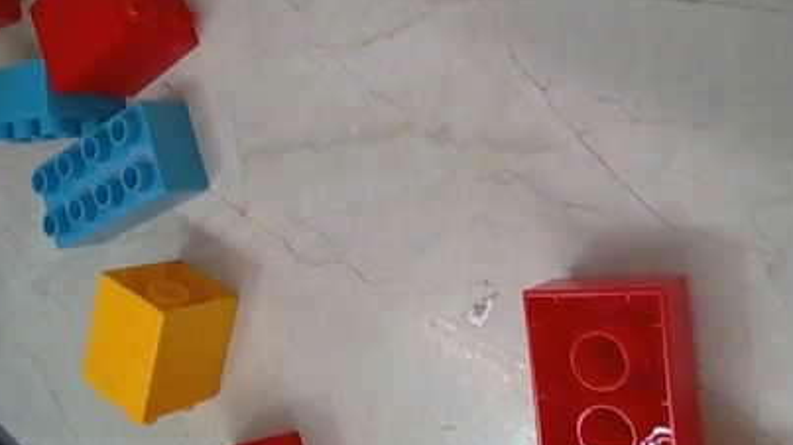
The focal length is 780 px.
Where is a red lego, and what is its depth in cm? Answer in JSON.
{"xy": [609, 339], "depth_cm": 16.6}
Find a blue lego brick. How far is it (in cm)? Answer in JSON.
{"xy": [136, 166], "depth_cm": 24.4}
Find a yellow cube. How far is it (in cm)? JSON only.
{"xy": [162, 323], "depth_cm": 22.9}
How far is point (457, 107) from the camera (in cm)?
20.6
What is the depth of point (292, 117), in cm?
23.7
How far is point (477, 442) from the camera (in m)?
0.209
